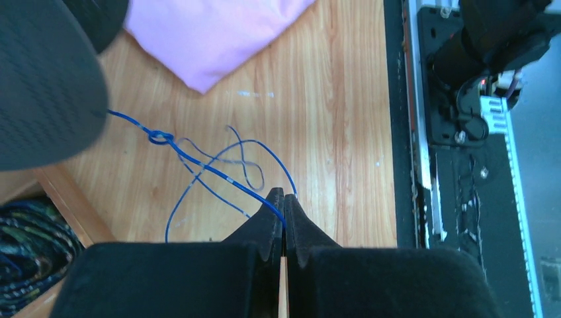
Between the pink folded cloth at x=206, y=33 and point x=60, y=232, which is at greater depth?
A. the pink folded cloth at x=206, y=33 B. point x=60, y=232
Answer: A. the pink folded cloth at x=206, y=33
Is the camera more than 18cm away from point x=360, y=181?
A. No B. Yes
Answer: B. Yes
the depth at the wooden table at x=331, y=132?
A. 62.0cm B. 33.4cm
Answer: B. 33.4cm
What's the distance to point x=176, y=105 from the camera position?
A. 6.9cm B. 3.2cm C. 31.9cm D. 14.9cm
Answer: C. 31.9cm
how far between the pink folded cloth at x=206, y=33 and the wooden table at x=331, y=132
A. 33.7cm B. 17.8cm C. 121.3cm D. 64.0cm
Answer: B. 17.8cm
